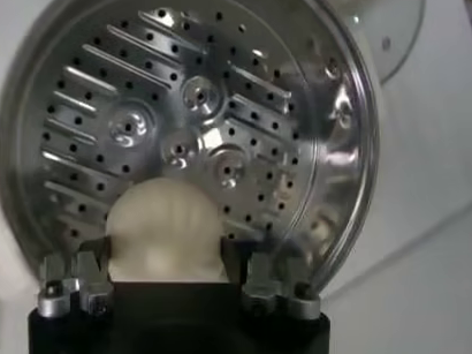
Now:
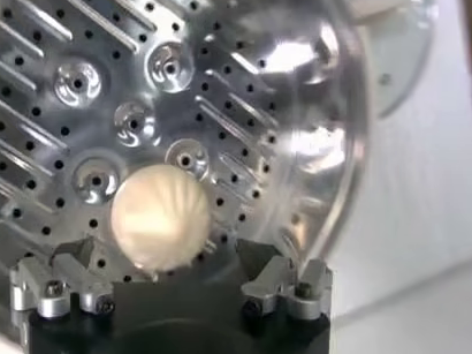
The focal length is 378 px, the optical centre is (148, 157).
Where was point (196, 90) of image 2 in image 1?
[225, 109]
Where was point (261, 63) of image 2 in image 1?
[276, 73]
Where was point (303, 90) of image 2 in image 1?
[316, 88]
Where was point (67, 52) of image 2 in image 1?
[115, 104]
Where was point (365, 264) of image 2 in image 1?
[395, 215]
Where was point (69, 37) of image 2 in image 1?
[114, 91]
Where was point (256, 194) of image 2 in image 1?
[289, 184]
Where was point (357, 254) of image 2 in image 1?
[386, 208]
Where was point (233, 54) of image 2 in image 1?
[251, 71]
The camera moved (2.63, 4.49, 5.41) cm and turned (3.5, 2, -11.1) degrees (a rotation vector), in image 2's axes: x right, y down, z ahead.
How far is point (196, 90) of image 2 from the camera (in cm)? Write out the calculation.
Match in image 1: (225, 109)
Lens distortion: small
Corrected for the turn = (225, 109) rotated by (-3.5, -2, 11.1) degrees = (217, 147)
Parallax in y = 147 − 90 = 57 px
Pixels from centre = 147 − 157 = -10 px
Depth = (focal length × move down − pixels from centre × move ahead) ÷ parallax = (378 × 4.49 − (-10) × 5.41) ÷ 57 = (1697.22 − (-54.1)) ÷ 57 = 1751.32 ÷ 57 = 30.7 cm
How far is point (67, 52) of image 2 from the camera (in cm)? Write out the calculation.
Match in image 1: (115, 104)
Lens distortion: small
Corrected for the turn = (115, 104) rotated by (-3.5, -2, 11.1) degrees = (111, 121)
Parallax in y = 121 − 52 = 69 px
Pixels from centre = 121 − 157 = -36 px
Depth = (focal length × move down − pixels from centre × move ahead) ÷ parallax = (378 × 4.49 − (-36) × 5.41) ÷ 69 = (1697.22 − (-194.76)) ÷ 69 = 1891.98 ÷ 69 = 27.4 cm
